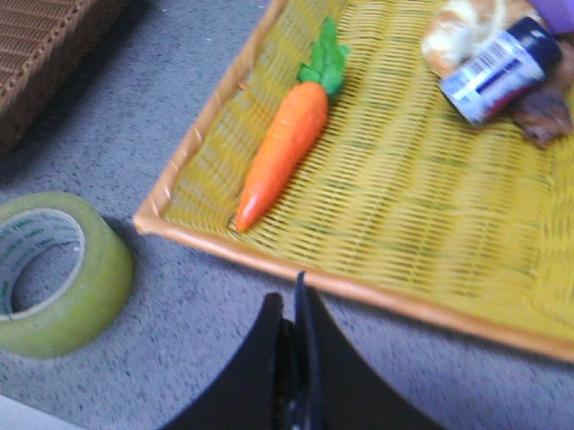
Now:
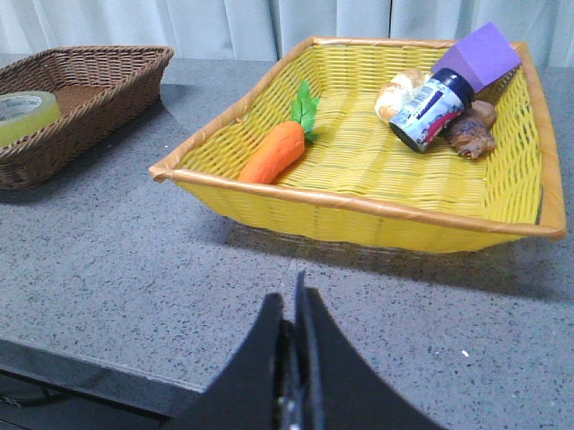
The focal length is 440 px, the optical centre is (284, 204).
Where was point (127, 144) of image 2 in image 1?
[105, 83]
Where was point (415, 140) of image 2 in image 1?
[470, 119]
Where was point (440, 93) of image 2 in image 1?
[515, 61]
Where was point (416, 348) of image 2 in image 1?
out of view
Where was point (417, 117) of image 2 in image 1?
[477, 90]
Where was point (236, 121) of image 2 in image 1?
[239, 88]
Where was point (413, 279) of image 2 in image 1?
[448, 337]
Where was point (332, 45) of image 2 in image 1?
out of view
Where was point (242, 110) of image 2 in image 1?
[247, 68]
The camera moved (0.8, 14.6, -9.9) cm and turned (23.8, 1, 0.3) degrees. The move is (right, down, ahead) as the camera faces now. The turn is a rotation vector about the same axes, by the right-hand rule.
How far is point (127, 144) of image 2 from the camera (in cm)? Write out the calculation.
In image 1: (105, 83)
Lens distortion: small
Corrected for the turn = (105, 83) rotated by (-23.8, -1, -0.3) degrees = (100, 270)
Shift in y = 270 - 144 = 126 px
Pixels from centre = 270 - 204 = 66 px
Depth = (focal length · move down - pixels from centre · move ahead) / shift = (440 · 14.6 - 66 · (-9.9)) / 126 = (6424 - (-653.4)) / 126 = 7077.4 / 126 = 56.2 cm
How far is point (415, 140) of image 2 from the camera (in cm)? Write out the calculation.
In image 1: (470, 119)
Lens distortion: small
Corrected for the turn = (470, 119) rotated by (-23.8, -1, -0.3) degrees = (462, 303)
Shift in y = 303 - 140 = 163 px
Pixels from centre = 303 - 204 = 99 px
Depth = (focal length · move down - pixels from centre · move ahead) / shift = (440 · 14.6 - 99 · (-9.9)) / 163 = (6424 - (-980.1)) / 163 = 7404.1 / 163 = 45.4 cm
